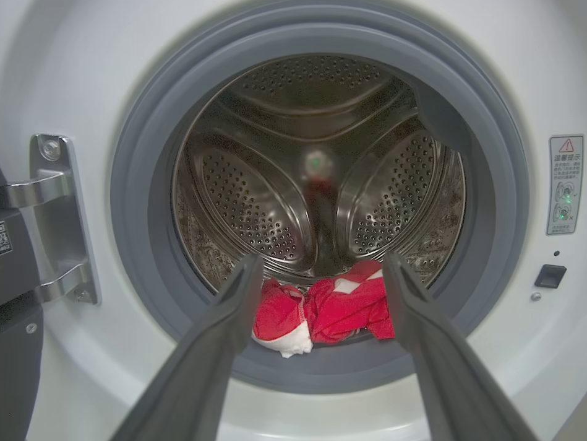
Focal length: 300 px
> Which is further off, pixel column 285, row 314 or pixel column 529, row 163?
pixel column 285, row 314
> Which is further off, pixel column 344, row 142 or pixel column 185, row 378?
pixel column 344, row 142
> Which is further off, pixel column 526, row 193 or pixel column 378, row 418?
pixel column 378, row 418
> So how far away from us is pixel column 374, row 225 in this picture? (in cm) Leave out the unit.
59.8
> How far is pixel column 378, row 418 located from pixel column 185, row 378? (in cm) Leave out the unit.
32.4
